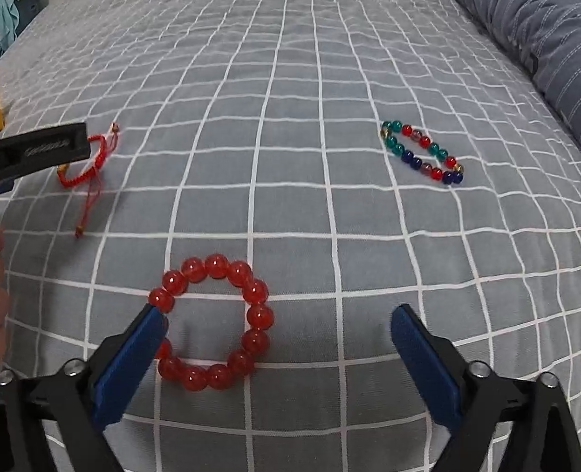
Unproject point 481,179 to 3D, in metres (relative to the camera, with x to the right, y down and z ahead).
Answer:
(0.158, -0.045, 0.197)

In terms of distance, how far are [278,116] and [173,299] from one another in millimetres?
163

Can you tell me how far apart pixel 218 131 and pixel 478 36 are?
0.624m

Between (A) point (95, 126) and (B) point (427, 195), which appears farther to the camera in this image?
(A) point (95, 126)

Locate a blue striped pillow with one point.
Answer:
(561,42)

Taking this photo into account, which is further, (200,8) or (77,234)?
(200,8)

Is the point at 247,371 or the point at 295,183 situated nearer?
the point at 247,371

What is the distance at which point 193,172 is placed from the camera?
0.189 metres

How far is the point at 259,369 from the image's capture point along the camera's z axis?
133 mm

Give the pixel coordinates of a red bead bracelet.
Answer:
(212, 321)

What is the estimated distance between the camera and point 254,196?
0.588 feet

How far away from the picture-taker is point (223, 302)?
0.149 m

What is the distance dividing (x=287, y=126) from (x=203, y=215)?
10.1cm

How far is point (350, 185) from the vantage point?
187 mm

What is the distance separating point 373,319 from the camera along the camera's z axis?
0.145 m

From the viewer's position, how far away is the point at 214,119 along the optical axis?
219mm

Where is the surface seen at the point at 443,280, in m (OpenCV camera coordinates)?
(0.094, 0.028, 0.156)

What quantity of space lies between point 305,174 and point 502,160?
19.6 centimetres

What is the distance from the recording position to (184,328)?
0.141 meters
